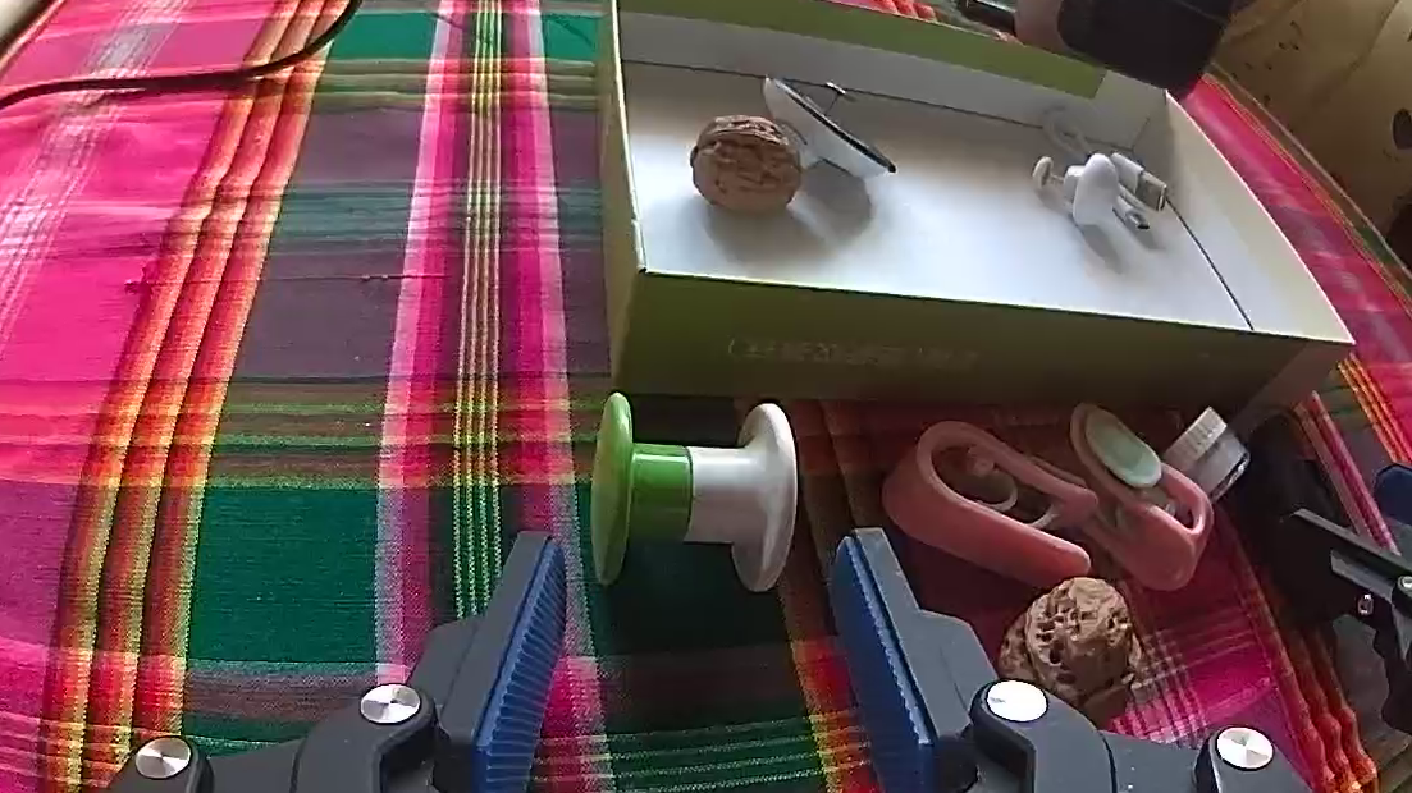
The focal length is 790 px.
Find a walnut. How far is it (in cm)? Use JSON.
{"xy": [744, 159], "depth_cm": 19.8}
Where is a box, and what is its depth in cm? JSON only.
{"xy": [1078, 326], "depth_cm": 16.6}
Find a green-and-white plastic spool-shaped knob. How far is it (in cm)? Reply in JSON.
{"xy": [686, 494], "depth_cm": 12.9}
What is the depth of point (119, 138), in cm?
18.9
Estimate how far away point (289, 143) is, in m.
0.202
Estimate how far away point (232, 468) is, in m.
0.137
